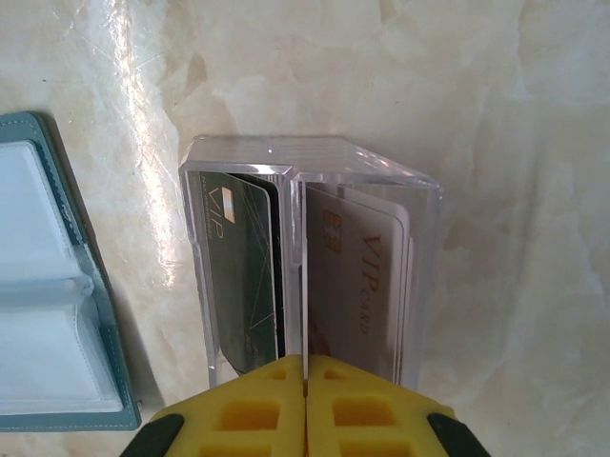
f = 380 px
how much further forward from the gripper tips to the card holder located at (56, 314)
Answer in a sentence. The remaining forward travel before the fingers are even with the card holder located at (56, 314) is 6.4cm.
Is the card holder located at (56, 314) leftward or rightward of the gripper? Answer in a sentence. The card holder located at (56, 314) is positioned to the gripper's left.
